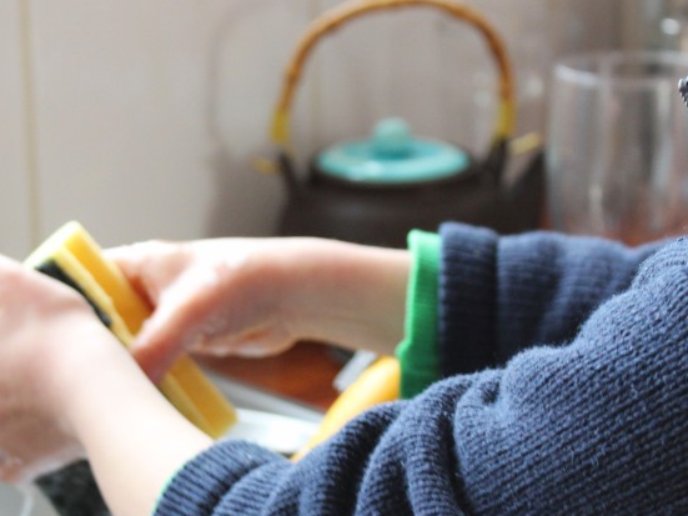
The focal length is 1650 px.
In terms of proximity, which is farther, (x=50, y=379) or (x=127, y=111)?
(x=127, y=111)

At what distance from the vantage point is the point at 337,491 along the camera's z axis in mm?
649

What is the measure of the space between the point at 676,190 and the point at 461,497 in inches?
32.8

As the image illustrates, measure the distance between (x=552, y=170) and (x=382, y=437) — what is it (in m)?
0.81

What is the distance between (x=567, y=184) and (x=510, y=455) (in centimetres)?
84

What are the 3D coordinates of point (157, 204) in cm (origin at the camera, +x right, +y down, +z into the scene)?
(-15, -4, 129)

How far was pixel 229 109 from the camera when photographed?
133 centimetres

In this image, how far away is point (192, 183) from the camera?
132 centimetres

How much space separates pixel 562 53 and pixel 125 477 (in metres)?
0.99

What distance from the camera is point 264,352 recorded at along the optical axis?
3.23 ft

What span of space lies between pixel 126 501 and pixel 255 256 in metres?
0.23

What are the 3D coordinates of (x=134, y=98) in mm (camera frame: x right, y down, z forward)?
(-160, -122, 1255)

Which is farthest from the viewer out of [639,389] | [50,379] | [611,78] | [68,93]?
[611,78]

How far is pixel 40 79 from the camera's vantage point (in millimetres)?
1194

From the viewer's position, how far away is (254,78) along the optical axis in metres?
1.35

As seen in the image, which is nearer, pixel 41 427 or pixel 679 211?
pixel 41 427

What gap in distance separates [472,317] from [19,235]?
42 centimetres

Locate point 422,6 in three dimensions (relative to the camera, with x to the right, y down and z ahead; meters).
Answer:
(0.07, -0.22, 1.46)

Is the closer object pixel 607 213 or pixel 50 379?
pixel 50 379

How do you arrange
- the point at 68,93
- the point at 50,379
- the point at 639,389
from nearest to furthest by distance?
the point at 639,389
the point at 50,379
the point at 68,93

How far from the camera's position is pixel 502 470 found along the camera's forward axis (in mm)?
615

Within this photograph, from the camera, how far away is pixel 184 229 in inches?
52.0

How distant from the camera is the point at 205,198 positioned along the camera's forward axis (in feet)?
4.37
